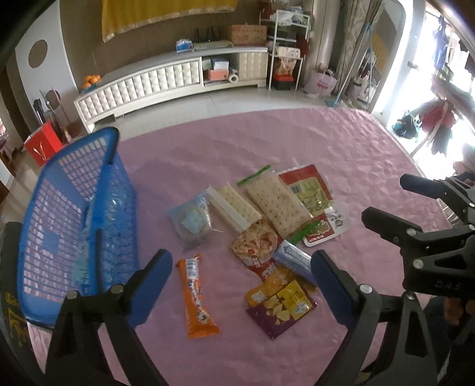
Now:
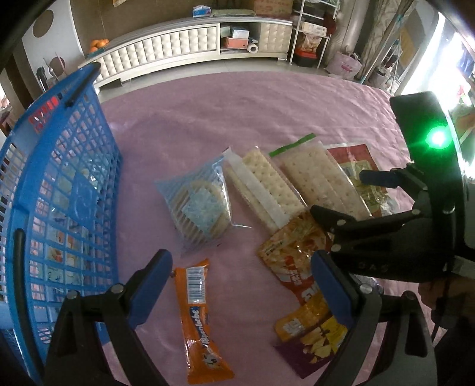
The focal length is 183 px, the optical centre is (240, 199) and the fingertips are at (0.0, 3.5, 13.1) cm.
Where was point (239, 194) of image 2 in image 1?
[217, 212]
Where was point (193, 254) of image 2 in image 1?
[189, 250]
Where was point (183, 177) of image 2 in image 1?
[182, 205]
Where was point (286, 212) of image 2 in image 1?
[248, 220]
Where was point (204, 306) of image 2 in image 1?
[197, 281]
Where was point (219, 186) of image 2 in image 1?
[203, 208]
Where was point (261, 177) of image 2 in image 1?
[231, 200]
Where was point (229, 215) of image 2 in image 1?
[209, 224]
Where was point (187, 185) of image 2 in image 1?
[185, 209]
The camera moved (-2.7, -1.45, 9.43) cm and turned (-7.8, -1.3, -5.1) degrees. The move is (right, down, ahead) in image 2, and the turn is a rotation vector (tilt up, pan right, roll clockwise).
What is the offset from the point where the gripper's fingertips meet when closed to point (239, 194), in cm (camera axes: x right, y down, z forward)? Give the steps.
Same point in image 1: (217, 212)
Lens distortion: small
Corrected for the turn = (217, 212) rotated by (7.8, 1.3, 5.1) degrees = (221, 185)
Parallax in x = 221 - 239 = -18 px
Pixels from centre = 221 - 240 = -19 px
Depth = (focal length × move right - pixels from centre × move ahead) / parallax = (183 × (-2.7) - (-19) × 9.43) / (-18) = (-494.1 - (-179.17)) / (-18) = -314.93 / (-18) = 17.5 cm
Right of the camera = (x - centre x) × depth / focal length = (239 - 240) × 17.5 / 183 = -0.1 cm
Down from the camera = (y - centre y) × depth / focal length = (194 - 199) × 17.5 / 183 = -0.5 cm
Offset = (right, down, depth) - fingertips = (-0.1, -0.5, 17.5) - (0.0, 3.5, 13.1) = (-0.1, -4.0, 4.4) cm
Between the fingers? no
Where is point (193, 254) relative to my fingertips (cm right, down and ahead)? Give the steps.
Same point in image 1: (189, 250)
Lens distortion: too large to triangulate
Estimated depth ≈ 14.8 cm
Right of the camera ≈ -4.0 cm
Down from the camera ≈ 4.7 cm
Offset = (right, down, depth) - fingertips = (-4.0, 4.7, 14.8) - (0.0, 3.5, 13.1) = (-4.0, 1.2, 1.7) cm
Between the fingers? maybe
